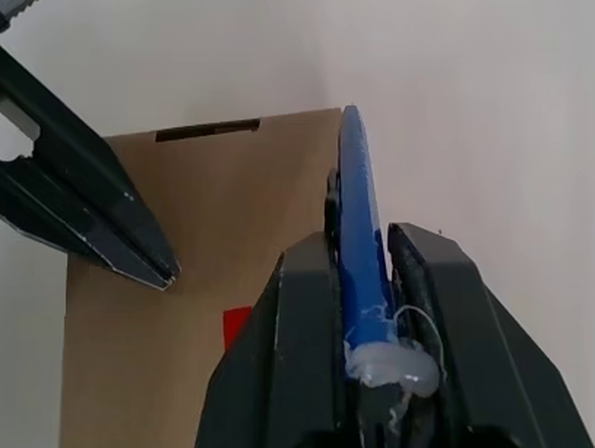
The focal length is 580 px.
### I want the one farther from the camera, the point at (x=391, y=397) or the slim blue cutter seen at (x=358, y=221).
The slim blue cutter seen at (x=358, y=221) is the more distant one.

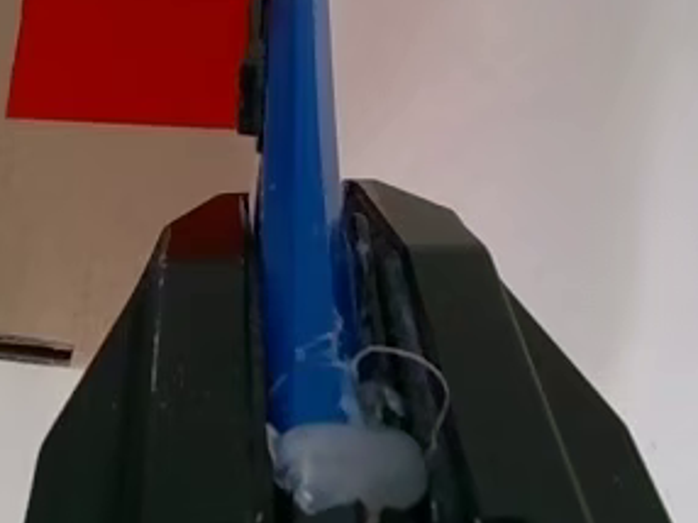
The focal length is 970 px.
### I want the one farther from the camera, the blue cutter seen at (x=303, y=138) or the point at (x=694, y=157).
The point at (x=694, y=157) is the more distant one.

